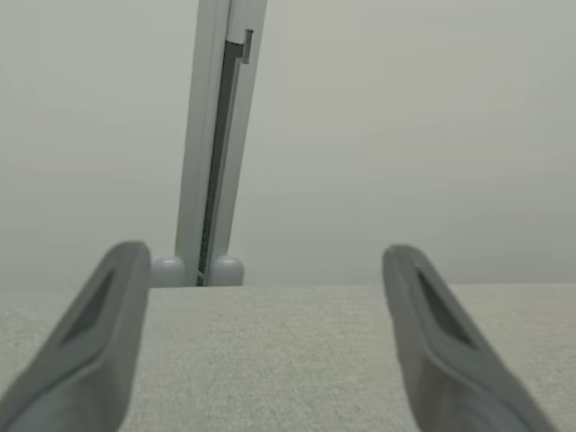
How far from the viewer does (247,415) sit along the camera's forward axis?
1.007ft

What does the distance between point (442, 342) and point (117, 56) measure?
583 mm

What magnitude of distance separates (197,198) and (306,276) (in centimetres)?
18.2

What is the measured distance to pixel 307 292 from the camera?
17.85 inches

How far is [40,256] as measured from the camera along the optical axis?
0.672 m

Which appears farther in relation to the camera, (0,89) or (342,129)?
(342,129)

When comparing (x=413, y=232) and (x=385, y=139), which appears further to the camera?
(x=413, y=232)

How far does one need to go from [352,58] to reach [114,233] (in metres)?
0.326

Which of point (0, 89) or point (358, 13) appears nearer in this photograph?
point (0, 89)

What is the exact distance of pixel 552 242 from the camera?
0.871 m

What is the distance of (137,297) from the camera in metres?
0.093

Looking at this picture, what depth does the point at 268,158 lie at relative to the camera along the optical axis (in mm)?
700

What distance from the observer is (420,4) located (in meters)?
0.667

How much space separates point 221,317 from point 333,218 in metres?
0.380

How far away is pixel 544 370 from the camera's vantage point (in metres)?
0.384

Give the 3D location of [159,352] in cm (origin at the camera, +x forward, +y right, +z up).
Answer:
(35.1, -7.3, -7.8)

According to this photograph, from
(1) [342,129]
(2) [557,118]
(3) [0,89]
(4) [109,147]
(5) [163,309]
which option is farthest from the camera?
(2) [557,118]

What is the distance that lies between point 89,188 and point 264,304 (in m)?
0.315

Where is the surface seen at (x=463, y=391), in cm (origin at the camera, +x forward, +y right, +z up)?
(7.6, 2.2, -2.2)

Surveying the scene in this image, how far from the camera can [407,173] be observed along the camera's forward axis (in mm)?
756

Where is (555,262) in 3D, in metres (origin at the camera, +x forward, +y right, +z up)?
(0.888, 0.388, -0.067)

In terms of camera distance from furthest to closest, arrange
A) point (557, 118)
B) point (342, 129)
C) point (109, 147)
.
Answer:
point (557, 118), point (342, 129), point (109, 147)

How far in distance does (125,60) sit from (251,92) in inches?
5.25
